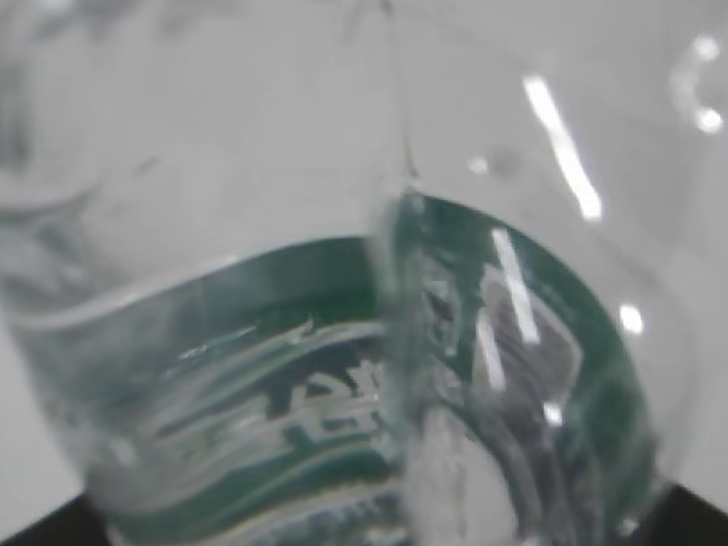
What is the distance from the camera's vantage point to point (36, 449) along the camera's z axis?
0.295 metres

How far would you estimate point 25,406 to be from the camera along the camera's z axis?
0.957 ft

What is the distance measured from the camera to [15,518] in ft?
0.904

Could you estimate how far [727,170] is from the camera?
0.873ft

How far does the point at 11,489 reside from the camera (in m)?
0.275
